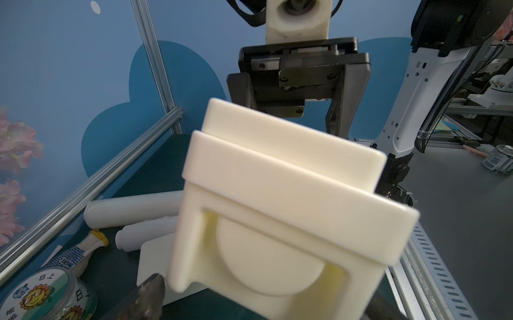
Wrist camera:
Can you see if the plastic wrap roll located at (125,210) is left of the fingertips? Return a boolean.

True

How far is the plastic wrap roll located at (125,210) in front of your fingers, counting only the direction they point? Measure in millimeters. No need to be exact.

~267 mm.

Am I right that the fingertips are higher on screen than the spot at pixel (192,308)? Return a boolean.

True.

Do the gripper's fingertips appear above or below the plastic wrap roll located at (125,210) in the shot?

Below.

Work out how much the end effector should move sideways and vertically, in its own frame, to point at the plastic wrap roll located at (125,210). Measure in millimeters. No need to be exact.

Left: 290 mm; down: 166 mm.

